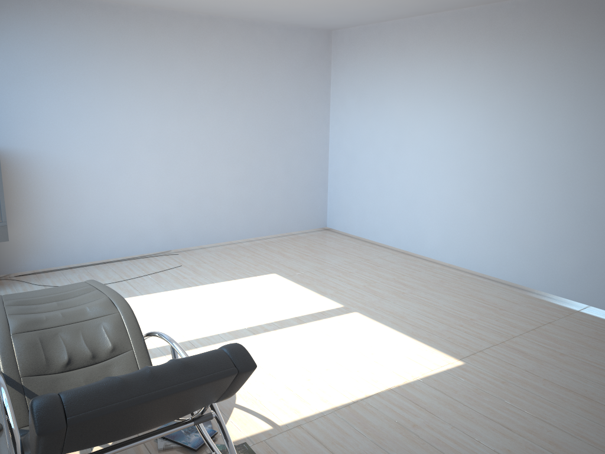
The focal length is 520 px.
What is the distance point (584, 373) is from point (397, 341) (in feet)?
4.43

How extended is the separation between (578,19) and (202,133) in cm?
429

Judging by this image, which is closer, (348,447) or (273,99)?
(348,447)

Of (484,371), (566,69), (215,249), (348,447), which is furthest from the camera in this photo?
(215,249)

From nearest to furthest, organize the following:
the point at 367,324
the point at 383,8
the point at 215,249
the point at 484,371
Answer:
1. the point at 484,371
2. the point at 367,324
3. the point at 383,8
4. the point at 215,249

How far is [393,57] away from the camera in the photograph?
21.9 ft

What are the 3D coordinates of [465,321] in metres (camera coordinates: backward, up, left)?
(-4.69, -0.84, -1.46)

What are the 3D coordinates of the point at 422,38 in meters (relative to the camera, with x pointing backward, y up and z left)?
(-6.25, 2.25, -1.43)

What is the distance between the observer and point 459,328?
4536mm

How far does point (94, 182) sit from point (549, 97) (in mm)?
4918

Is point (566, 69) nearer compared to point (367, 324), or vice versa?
point (367, 324)

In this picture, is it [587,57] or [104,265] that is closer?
[587,57]

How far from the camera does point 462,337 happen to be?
14.3 ft

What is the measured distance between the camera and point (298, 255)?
6728 mm

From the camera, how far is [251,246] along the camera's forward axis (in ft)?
23.3

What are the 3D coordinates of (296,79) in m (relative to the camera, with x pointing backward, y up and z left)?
(-7.34, 2.07, 0.08)

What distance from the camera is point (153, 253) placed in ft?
21.6

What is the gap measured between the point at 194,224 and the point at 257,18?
8.97 feet

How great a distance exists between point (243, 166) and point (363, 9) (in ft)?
8.27

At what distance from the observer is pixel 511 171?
5.51 metres

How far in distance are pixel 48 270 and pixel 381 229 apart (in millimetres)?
4182

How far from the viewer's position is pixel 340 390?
11.5ft

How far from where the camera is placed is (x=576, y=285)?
5089mm
